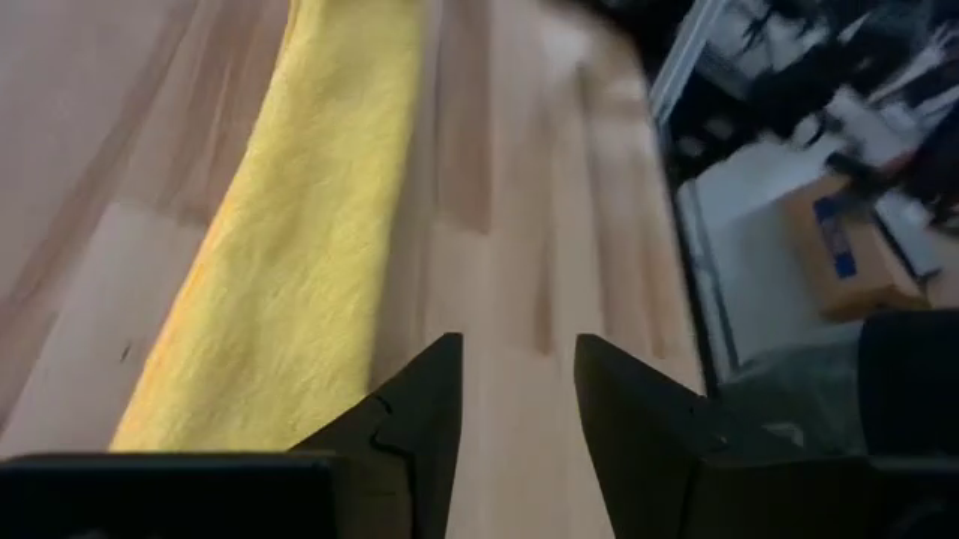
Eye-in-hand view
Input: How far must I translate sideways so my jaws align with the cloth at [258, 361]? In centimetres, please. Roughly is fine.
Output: I'd say 10 centimeters left.
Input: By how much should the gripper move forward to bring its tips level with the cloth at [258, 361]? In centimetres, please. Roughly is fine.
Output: Roughly 6 centimeters ahead of the tips.
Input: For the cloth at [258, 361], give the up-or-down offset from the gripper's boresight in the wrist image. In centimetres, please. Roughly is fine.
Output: Nudge it 4 centimeters down.
